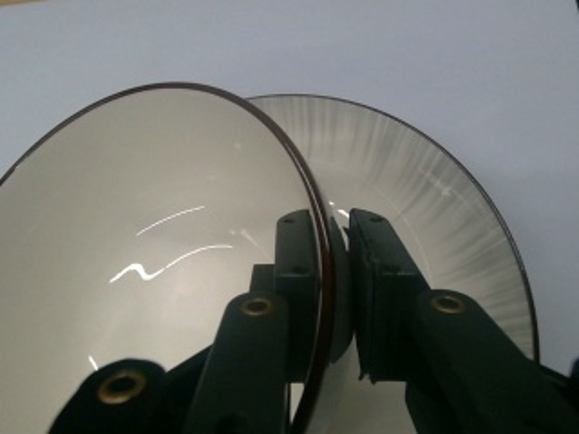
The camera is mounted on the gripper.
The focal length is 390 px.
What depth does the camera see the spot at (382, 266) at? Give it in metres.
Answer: 0.076 metres
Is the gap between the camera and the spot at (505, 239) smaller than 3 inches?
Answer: no
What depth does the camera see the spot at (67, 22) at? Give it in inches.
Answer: 11.4 inches
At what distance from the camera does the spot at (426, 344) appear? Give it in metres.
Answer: 0.063 metres
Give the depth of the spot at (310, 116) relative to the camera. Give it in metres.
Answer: 0.165 metres
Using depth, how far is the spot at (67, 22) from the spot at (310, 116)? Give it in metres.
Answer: 0.235 metres
